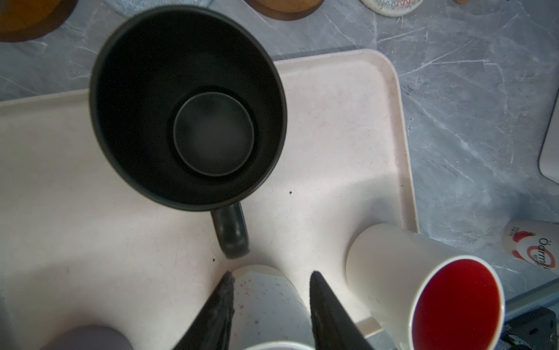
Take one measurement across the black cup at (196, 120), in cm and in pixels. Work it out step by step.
Actual span ~ 7.9 cm
Edges: (142, 194), (256, 40)
Span in pixels = sqrt((256 - 142)**2 + (194 - 40)**2) = 192 px
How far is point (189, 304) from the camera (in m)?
0.180
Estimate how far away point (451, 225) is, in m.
0.239
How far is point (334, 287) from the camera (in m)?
0.208
